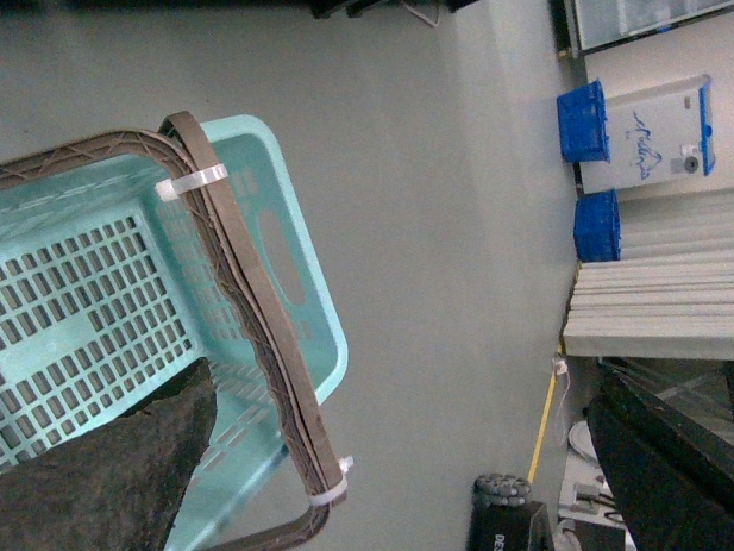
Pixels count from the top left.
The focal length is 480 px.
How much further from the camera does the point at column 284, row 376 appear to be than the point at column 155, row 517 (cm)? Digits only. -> 19.3
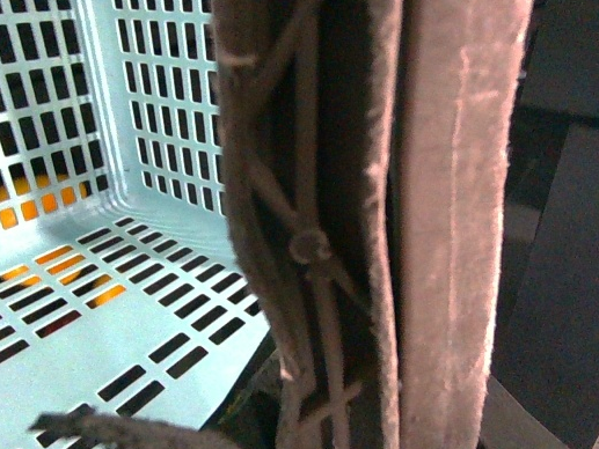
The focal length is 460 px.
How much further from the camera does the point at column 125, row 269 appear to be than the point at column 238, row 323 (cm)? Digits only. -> 4.2
